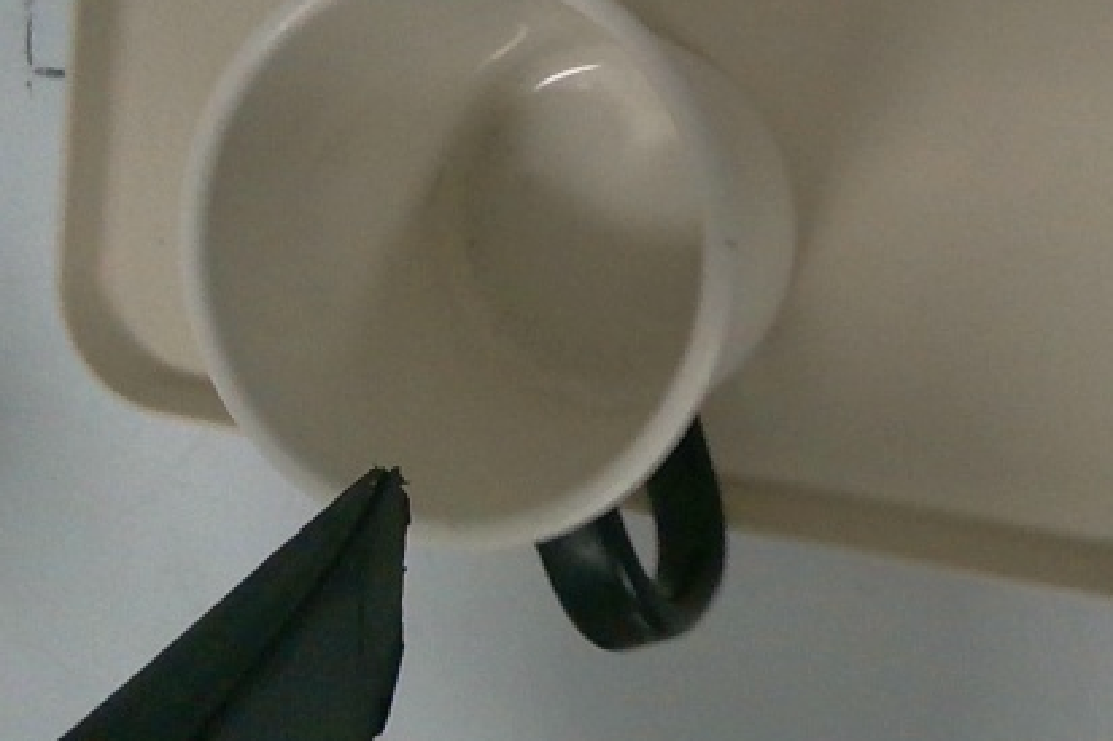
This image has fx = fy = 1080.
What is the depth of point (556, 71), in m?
0.250
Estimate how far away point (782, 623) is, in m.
0.248
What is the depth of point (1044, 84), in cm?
22.7
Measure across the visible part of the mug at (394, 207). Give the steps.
Real size: about 9.4 cm
Edge pixels: (208, 109), (720, 379)
Size in pixels = sqrt((720 - 208)^2 + (379 - 109)^2) = 579 px
